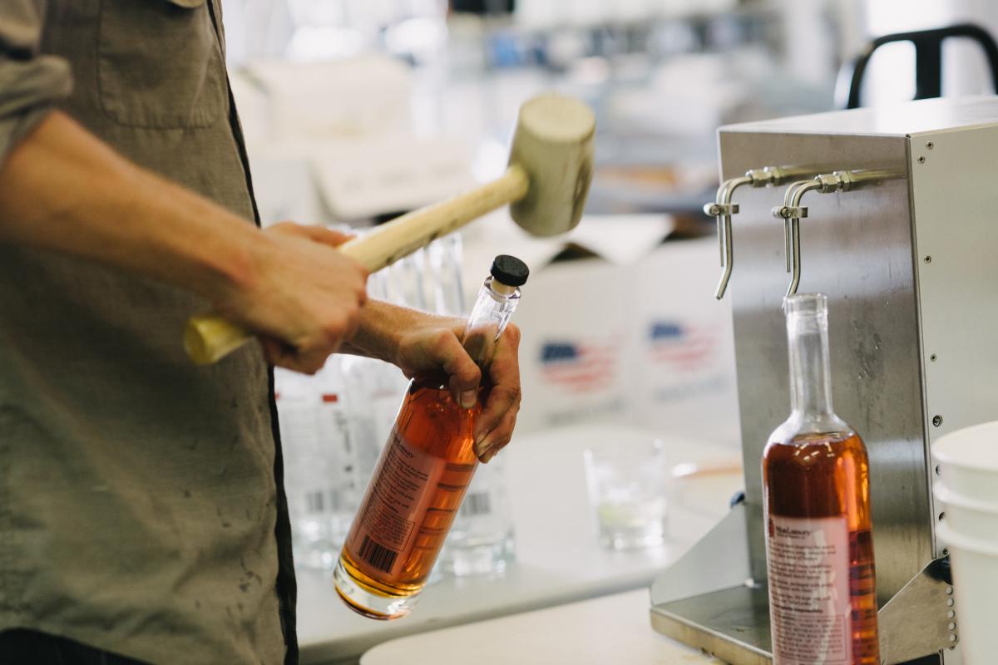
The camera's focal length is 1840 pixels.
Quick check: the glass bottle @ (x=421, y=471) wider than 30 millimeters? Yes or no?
Yes.
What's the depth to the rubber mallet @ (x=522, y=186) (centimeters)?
137.8 centimeters.
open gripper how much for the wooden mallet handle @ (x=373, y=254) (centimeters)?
2.5 centimeters.
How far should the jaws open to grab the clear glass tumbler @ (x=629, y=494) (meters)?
0.078 meters.
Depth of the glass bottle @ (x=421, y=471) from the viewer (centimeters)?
133.4 centimeters.
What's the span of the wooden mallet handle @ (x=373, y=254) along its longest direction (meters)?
0.266 meters.
